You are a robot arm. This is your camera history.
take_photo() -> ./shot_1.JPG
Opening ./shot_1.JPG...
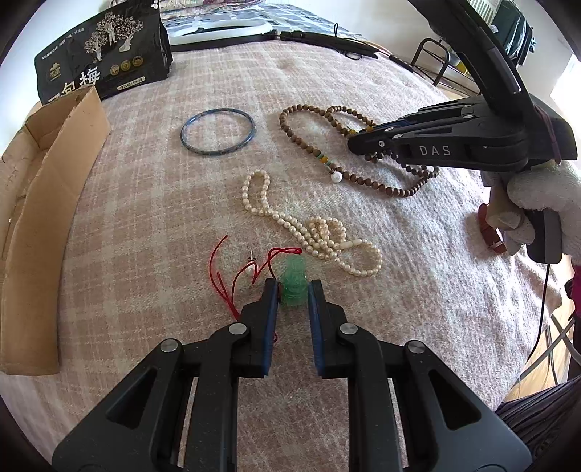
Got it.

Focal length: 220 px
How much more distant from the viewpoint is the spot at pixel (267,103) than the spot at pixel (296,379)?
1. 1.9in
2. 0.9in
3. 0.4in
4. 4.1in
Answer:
4
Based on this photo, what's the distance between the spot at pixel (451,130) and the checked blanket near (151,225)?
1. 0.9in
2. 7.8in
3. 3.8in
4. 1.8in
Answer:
2
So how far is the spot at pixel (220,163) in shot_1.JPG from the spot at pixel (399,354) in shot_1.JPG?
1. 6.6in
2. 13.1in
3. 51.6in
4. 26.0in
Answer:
1
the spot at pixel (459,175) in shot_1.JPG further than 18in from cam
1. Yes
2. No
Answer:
2
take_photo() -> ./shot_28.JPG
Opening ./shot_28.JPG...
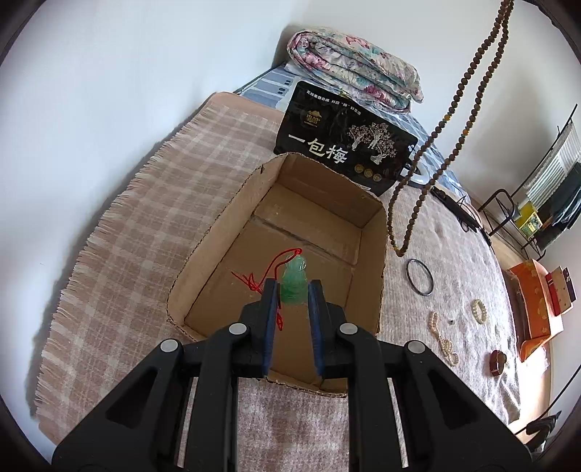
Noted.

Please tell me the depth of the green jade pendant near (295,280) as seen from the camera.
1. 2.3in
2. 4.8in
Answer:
2
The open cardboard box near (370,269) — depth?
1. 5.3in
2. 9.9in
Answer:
2
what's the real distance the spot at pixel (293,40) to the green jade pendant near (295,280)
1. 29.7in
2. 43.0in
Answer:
2
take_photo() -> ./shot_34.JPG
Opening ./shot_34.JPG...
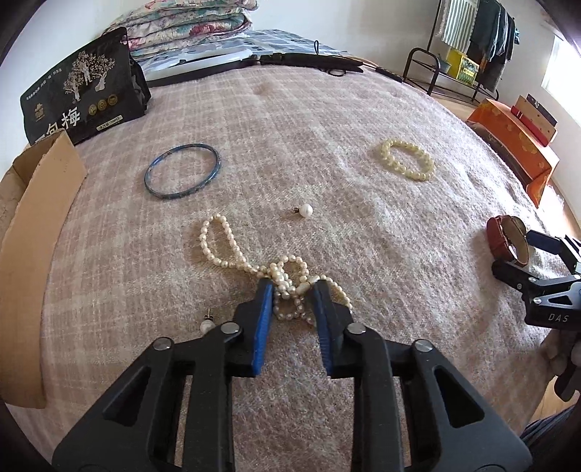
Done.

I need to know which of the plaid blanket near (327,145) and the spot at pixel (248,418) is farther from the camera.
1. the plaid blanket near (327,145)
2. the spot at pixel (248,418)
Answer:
1
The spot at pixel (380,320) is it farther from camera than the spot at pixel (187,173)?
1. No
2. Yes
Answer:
1
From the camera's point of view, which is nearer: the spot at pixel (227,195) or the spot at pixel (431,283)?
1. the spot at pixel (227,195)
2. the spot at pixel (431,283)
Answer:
2
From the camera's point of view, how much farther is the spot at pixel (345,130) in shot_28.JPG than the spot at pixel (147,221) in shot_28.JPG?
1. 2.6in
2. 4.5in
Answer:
2
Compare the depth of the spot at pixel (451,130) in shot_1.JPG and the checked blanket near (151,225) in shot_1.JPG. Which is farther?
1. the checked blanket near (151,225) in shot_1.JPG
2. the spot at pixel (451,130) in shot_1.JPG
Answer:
1
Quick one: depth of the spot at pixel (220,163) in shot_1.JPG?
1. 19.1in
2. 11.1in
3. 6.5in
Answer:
3
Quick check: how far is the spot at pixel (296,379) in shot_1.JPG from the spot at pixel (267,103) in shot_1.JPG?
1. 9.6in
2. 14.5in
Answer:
1
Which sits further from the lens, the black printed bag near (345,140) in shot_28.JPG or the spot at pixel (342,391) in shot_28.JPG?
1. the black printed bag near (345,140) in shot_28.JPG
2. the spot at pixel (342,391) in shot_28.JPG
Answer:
1
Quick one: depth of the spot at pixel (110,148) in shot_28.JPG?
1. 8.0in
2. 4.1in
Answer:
1
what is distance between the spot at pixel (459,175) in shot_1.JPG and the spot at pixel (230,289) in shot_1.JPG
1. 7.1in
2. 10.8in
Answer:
2
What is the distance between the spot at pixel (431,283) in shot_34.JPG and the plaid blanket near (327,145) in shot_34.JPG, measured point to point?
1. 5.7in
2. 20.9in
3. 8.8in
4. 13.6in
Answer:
1
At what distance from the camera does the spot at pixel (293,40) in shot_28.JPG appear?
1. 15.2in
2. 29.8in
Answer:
2
